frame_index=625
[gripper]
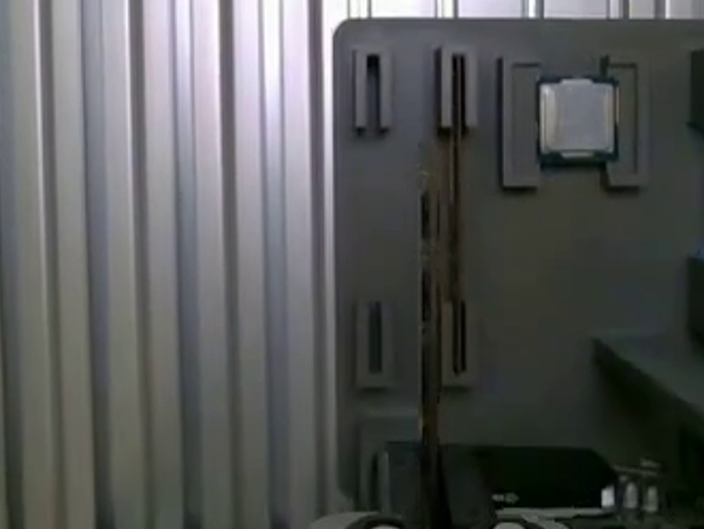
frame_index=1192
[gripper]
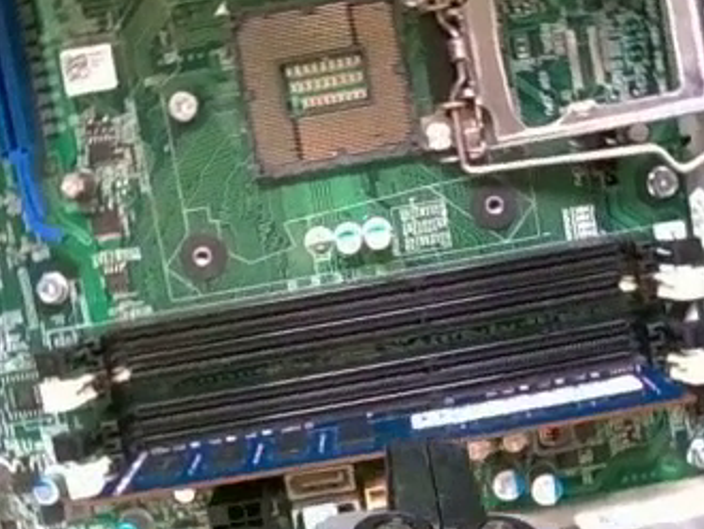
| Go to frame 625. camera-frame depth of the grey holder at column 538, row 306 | 37.7 centimeters |
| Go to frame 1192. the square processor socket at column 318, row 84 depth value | 20.9 centimeters |
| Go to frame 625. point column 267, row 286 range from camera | 37.9 centimeters |
